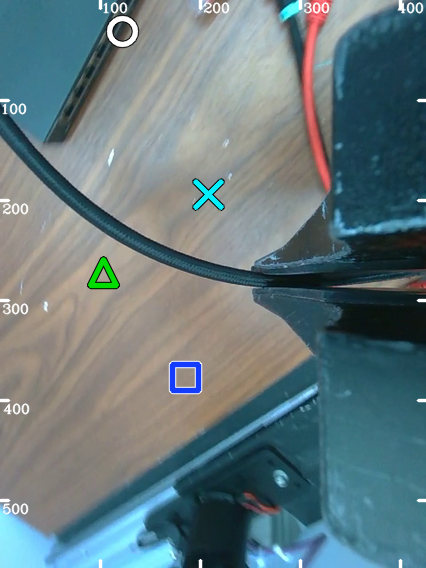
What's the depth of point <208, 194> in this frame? 257 mm
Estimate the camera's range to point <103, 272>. 294 mm
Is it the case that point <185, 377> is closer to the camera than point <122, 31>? No
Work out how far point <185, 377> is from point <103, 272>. 122 mm
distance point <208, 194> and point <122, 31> 117 mm
